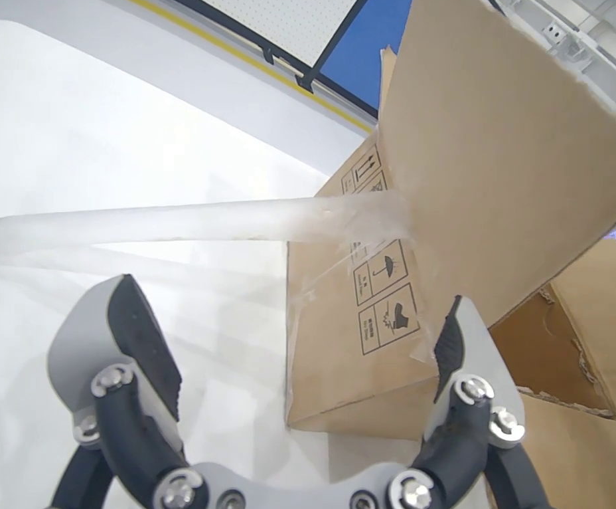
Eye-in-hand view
What's the distance from my viewpoint to the point at 503,371? Measure in mm.
89 mm
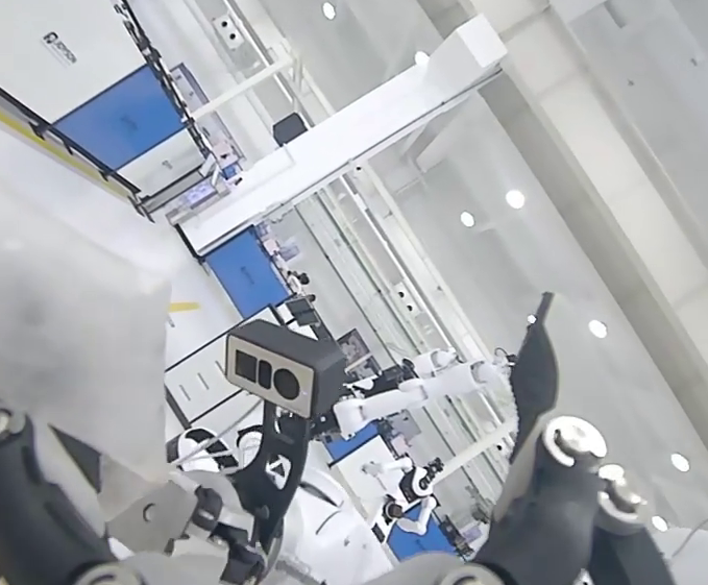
What's the distance from my viewpoint to the point at 670,208? Measure in mm.
6408 mm
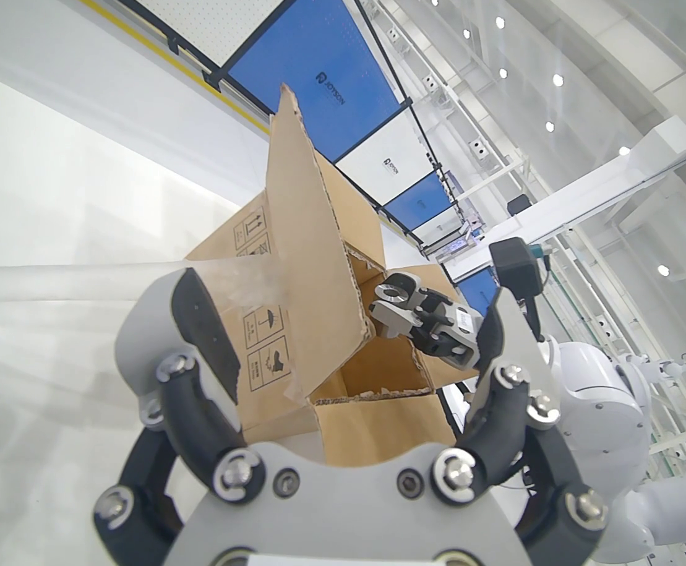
What's the distance from my viewpoint to the point at 232,298? Measure in mm.
242 mm
